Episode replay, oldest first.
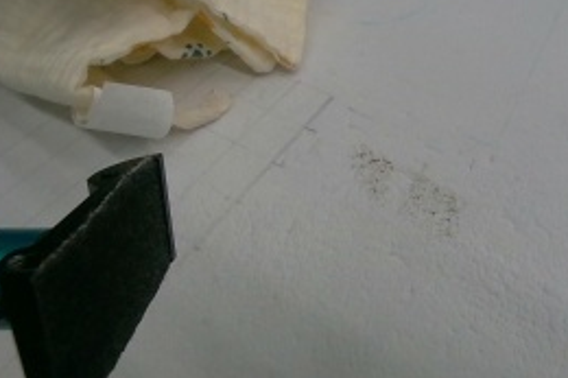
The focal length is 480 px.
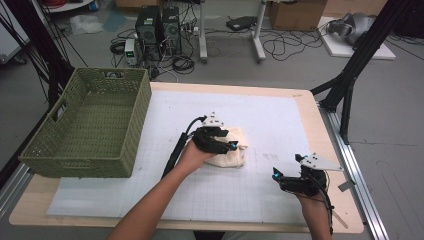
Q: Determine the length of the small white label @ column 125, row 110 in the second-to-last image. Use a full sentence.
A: End to end, the small white label @ column 125, row 110 in the second-to-last image spans about 3.0 cm.
